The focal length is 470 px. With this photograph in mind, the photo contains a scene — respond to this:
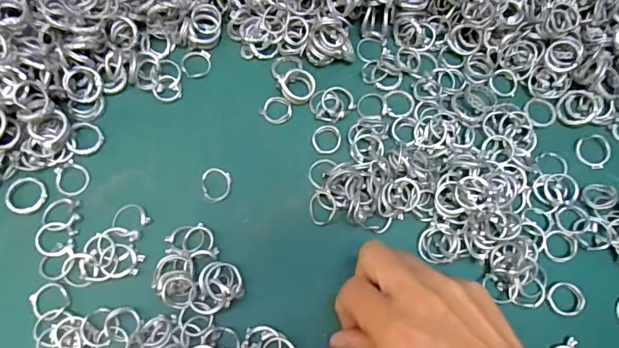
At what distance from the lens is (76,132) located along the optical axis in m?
0.317

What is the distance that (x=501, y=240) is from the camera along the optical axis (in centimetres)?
28.7

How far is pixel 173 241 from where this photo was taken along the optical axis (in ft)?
0.963

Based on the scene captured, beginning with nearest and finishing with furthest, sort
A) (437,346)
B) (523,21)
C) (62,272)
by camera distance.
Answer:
(437,346)
(62,272)
(523,21)

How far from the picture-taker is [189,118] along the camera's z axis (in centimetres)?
32.5

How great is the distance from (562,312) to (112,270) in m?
0.273

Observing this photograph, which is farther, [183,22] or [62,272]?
[183,22]

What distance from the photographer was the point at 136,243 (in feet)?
0.963

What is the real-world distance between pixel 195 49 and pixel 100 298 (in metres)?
0.181

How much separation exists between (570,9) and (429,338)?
0.251m

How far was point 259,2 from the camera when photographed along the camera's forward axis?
1.083 ft

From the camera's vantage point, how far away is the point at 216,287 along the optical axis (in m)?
0.279

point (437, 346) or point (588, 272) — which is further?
point (588, 272)

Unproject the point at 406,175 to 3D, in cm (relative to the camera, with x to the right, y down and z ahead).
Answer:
(6.2, 0.1, 29.9)

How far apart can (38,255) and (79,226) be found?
29 mm

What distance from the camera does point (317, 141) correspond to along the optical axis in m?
0.319

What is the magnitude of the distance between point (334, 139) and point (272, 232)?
0.247ft

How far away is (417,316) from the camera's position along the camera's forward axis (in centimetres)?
22.4

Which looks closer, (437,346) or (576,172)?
(437,346)

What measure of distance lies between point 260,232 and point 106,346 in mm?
113

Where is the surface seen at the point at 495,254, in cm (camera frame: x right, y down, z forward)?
(11.5, 5.0, 29.0)

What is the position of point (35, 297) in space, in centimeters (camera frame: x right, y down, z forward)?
(-16.5, 7.4, 28.1)

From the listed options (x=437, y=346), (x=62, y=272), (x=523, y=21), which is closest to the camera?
(x=437, y=346)
